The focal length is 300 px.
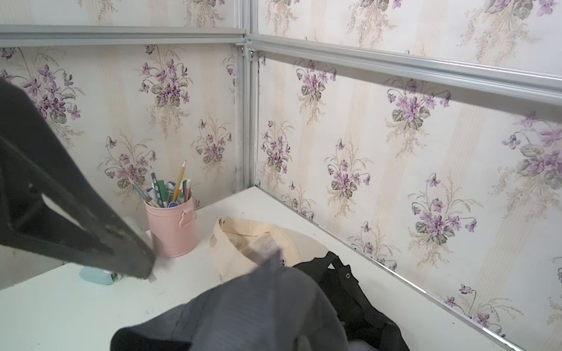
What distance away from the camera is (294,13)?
0.67 m

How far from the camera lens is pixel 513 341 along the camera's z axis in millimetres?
511

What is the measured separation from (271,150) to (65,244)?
73.4 centimetres

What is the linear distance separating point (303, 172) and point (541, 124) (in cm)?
47.9

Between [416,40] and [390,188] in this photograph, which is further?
[390,188]

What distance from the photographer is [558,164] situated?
0.42m

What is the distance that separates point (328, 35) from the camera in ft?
2.06

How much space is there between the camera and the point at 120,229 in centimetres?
11.2

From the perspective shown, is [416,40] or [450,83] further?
[416,40]

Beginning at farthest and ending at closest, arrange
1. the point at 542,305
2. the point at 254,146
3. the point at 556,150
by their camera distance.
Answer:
the point at 254,146, the point at 542,305, the point at 556,150

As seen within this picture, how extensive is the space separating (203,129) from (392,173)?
19.05 inches

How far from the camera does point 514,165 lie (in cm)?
46.1

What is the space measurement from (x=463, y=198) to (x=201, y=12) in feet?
2.13

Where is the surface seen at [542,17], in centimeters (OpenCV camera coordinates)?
(35.0, -19.7, 39.8)

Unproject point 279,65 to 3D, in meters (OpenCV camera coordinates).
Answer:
(-0.004, -0.254, 0.746)

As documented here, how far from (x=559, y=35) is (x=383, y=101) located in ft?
0.85

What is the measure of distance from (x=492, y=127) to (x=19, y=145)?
0.57 metres

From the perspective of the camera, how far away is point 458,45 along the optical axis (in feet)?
1.55

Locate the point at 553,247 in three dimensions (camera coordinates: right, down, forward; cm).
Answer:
(42.0, 10.4, 44.9)

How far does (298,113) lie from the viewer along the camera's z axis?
2.445 feet

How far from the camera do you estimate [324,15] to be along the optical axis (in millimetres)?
622

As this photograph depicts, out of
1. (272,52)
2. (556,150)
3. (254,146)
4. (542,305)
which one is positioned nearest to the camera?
(556,150)
